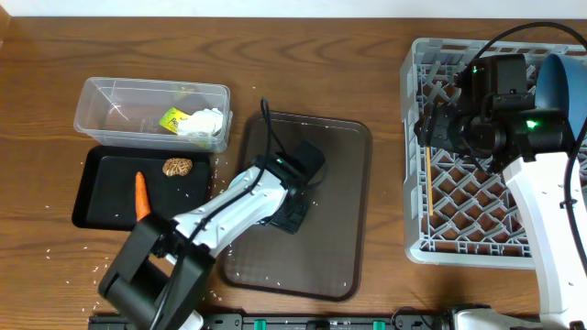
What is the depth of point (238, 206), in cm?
52.3
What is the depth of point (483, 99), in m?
0.545
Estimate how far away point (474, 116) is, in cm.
58.9
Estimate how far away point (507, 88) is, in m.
0.518
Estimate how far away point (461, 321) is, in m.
0.659
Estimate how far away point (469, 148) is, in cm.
60.4
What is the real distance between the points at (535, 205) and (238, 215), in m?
0.332
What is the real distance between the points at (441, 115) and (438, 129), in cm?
2.3
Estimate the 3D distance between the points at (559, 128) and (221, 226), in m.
0.395
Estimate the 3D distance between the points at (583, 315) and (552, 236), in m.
0.077
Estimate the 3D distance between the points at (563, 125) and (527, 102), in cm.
6.5
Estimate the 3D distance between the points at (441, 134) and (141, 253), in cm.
45.7
